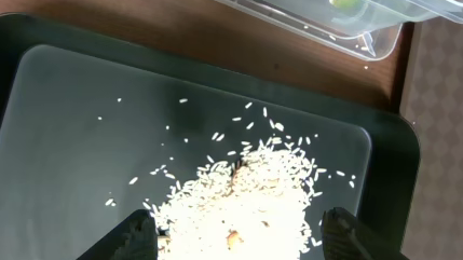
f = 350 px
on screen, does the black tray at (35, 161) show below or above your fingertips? above
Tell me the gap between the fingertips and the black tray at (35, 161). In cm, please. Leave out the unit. 17.3
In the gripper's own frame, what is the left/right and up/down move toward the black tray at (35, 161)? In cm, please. left by 12.4, then down by 5.6
